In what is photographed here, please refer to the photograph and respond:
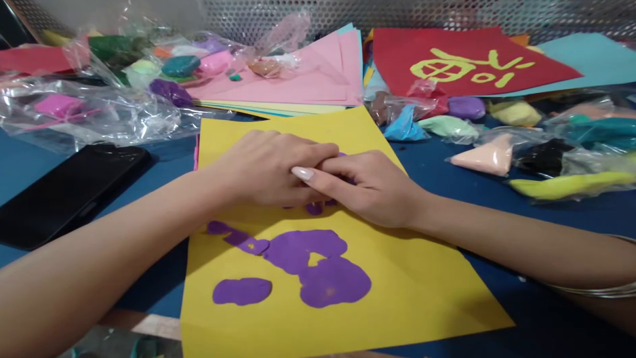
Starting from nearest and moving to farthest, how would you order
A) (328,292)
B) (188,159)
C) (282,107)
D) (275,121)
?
(328,292) < (188,159) < (275,121) < (282,107)

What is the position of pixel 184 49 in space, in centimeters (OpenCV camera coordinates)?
(-23.9, -30.4, 36.3)

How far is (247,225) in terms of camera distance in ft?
0.586

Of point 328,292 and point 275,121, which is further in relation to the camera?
point 275,121

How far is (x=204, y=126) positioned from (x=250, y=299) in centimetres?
24.0

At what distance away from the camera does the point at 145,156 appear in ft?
0.723

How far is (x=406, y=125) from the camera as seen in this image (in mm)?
268

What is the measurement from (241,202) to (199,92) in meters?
0.298

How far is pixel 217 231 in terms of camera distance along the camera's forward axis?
0.172 meters

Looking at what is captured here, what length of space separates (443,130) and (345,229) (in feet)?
0.656

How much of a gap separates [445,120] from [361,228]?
0.645 feet

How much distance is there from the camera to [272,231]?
6.94 inches

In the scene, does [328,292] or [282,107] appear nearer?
[328,292]

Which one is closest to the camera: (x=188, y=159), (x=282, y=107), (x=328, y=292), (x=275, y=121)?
(x=328, y=292)

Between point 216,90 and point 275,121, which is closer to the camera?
point 275,121

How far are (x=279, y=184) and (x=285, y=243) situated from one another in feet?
0.217

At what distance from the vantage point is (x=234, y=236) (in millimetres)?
172

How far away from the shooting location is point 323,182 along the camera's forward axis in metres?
0.146

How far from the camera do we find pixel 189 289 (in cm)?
14.1

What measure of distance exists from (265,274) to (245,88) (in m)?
0.347

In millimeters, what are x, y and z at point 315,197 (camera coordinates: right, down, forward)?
(-3, 19, 168)

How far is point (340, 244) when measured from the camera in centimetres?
17.7

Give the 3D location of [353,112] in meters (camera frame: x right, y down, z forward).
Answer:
(0.043, -0.114, 0.292)
